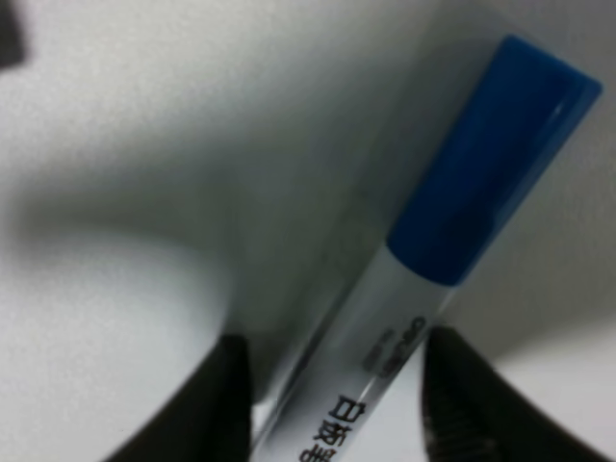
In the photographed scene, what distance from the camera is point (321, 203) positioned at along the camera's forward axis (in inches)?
4.05

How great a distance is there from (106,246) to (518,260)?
0.249 feet

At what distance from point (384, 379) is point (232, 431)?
0.03m

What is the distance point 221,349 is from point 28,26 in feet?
0.21

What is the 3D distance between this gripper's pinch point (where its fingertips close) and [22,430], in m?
0.07

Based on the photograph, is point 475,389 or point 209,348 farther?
point 209,348

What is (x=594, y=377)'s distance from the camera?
126 millimetres

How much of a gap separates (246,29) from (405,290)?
0.05 meters

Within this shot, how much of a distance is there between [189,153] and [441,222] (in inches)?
1.69

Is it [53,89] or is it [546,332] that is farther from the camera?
[546,332]

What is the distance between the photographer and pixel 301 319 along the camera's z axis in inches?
4.52

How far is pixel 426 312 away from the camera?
100mm

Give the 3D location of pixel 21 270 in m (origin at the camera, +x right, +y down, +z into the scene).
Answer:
(-0.052, 0.006, 0.106)

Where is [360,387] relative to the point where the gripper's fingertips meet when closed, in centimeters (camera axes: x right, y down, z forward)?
(0.5, -0.3, -1.9)

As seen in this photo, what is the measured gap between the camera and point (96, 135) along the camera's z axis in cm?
9.5

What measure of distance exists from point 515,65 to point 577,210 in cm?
3.5

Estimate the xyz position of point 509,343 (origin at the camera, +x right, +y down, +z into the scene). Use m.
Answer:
(0.040, 0.022, 0.120)

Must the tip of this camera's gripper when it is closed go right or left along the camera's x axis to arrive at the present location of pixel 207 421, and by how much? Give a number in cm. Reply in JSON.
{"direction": "left", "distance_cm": 1.9}

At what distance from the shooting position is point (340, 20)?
0.291 ft

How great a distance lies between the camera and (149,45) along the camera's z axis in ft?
0.29

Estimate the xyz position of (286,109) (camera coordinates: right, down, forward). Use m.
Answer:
(-0.004, -0.020, 0.095)

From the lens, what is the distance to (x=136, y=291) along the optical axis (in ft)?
0.36

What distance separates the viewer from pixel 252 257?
0.11m
